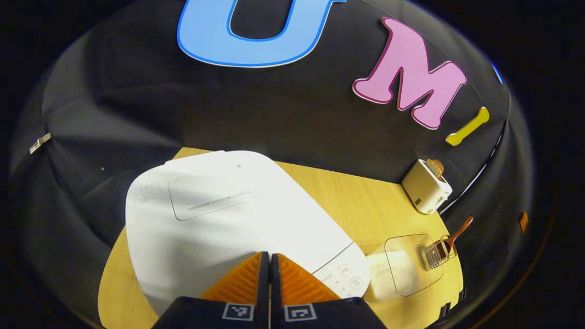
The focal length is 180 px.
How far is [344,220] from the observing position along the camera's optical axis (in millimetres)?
474

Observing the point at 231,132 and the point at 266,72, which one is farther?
the point at 231,132

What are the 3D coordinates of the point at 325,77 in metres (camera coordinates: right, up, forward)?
(0.078, 0.222, 0.349)

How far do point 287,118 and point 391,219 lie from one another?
49.9 centimetres

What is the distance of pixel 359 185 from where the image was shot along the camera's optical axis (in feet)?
2.091

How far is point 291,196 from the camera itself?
233mm

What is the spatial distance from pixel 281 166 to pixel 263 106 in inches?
9.93

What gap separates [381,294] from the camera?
255mm

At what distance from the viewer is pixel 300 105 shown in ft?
1.344

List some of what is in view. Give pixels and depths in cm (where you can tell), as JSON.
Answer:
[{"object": "white toaster", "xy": [426, 187]}, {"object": "wire chopstick holder", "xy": [436, 252]}, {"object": "white rice cooker", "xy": [227, 221], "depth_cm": 17.6}, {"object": "wooden spoon", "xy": [457, 233]}, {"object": "wooden counter", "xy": [359, 204], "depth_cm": 54.9}]

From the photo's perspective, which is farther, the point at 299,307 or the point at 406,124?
the point at 406,124

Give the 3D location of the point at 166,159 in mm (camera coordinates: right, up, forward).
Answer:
(-464, 33, 530)

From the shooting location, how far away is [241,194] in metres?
0.217

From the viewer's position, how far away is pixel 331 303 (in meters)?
0.060

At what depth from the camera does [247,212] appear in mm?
194

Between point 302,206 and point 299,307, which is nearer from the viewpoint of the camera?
point 299,307

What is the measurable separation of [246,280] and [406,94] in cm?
53.1

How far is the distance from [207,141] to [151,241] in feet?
1.388
